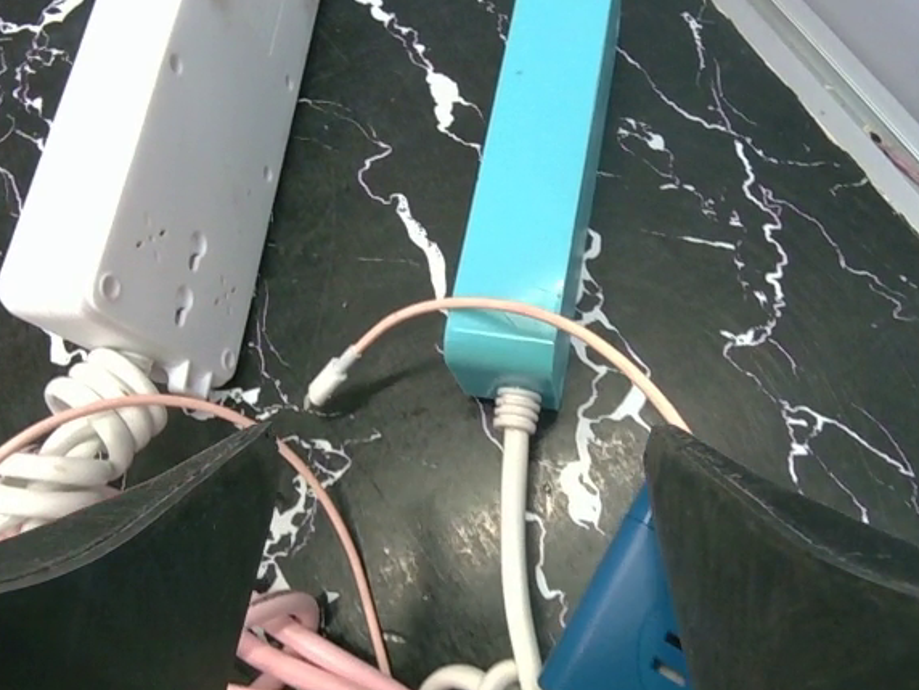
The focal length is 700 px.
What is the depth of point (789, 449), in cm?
21.5
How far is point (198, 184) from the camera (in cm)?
21.8
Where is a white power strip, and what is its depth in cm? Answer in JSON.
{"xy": [129, 272], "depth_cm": 19.1}
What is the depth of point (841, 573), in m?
0.073
